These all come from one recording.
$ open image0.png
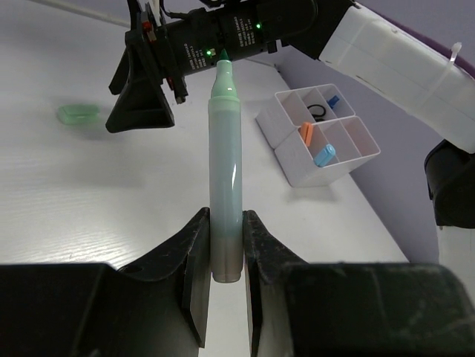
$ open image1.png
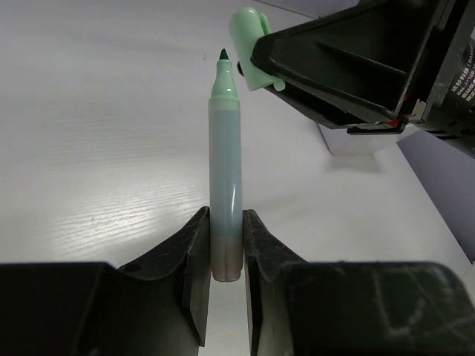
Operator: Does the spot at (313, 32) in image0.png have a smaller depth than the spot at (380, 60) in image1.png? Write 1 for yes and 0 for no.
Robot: 0
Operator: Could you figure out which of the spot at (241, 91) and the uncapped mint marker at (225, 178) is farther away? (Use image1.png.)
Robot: the spot at (241, 91)
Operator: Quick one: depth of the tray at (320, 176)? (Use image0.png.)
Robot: about 22.2 in
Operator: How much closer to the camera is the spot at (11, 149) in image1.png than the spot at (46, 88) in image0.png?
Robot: 4.4 in
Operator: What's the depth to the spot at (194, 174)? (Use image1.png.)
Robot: about 13.4 in
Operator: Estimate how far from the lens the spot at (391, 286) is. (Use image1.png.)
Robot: about 1.3 in
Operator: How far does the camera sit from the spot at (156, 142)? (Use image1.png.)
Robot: about 13.1 in
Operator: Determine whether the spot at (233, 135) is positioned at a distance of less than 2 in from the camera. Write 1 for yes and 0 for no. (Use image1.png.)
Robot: 0
